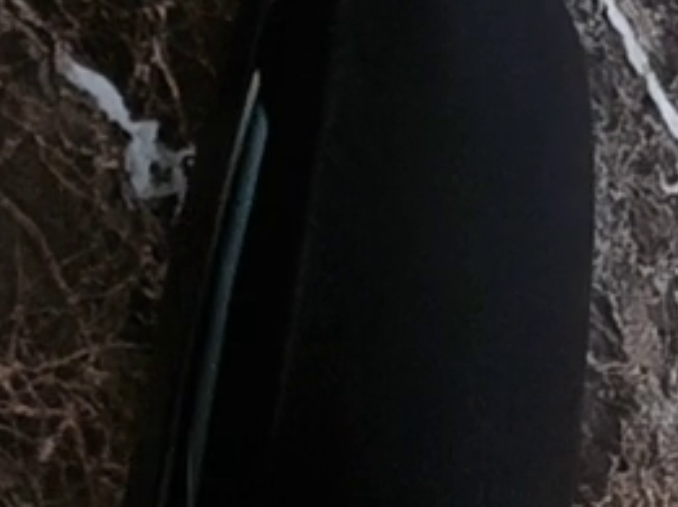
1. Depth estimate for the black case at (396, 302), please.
Approx. 4.6 inches.
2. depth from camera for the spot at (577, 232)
Approx. 5.3 inches.
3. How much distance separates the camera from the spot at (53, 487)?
Approx. 5.1 inches.
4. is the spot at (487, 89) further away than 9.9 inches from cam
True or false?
False.
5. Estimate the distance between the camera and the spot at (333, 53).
Approx. 4.7 inches.
